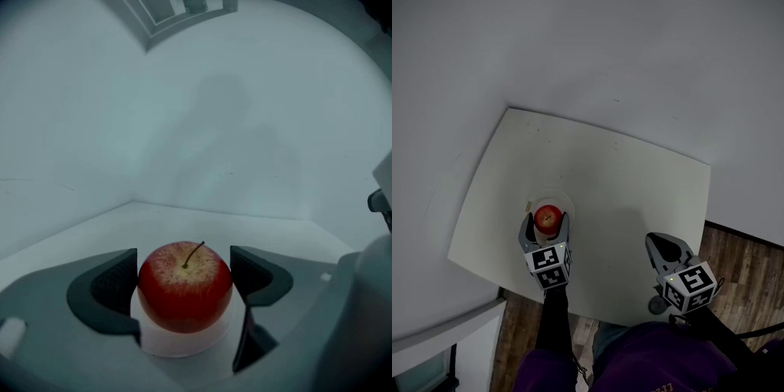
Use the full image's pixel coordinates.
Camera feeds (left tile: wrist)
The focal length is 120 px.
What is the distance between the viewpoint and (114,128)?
1.081ft

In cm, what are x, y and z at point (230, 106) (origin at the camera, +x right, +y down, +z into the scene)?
(13.4, -34.0, 36.6)

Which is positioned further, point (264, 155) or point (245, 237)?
point (264, 155)

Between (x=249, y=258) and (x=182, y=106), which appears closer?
(x=249, y=258)

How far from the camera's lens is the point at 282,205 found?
418 millimetres

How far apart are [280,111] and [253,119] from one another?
0.418 feet

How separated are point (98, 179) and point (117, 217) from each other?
14.5 centimetres

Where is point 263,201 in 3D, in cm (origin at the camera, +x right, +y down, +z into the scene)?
(26.8, 2.3, 42.6)

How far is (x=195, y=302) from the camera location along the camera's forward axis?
0.181 ft

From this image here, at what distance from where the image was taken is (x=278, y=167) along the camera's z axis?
391mm

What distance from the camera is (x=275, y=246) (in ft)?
0.81

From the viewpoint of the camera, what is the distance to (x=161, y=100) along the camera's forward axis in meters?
0.39

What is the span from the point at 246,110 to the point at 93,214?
0.66 metres

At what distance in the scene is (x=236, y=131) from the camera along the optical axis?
386 millimetres

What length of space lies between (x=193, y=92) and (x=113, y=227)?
0.56 m

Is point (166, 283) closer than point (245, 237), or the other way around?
point (166, 283)

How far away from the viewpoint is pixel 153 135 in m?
0.42
